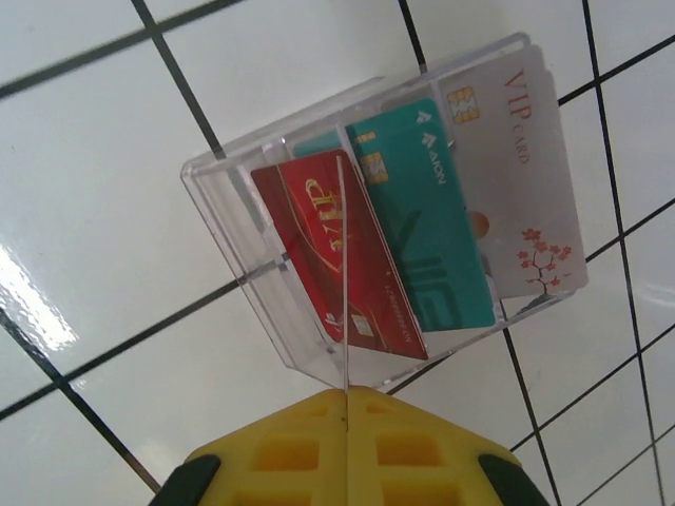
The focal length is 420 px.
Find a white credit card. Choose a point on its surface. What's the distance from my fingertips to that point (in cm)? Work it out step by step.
Where the fingertips would meet: pixel (346, 411), depth ~ 9.3 cm
White credit card: pixel (500, 102), depth ~ 14.2 cm
Forward = object depth - fingertip depth = 14.2 - 9.3 = 4.9 cm
Right of the fingertips ~ 5.4 cm
Down from the fingertips ~ -8.8 cm
Total distance = sqrt(forward**2 + right**2 + down**2) = sqrt(4.9**2 + 5.4**2 + (-8.8)**2) = 11.4 cm
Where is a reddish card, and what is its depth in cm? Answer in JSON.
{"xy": [299, 190], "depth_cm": 15.3}
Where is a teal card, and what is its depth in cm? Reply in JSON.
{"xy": [399, 144], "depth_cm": 14.1}
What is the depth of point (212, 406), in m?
0.192
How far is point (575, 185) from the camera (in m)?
0.239
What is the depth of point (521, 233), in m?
0.161
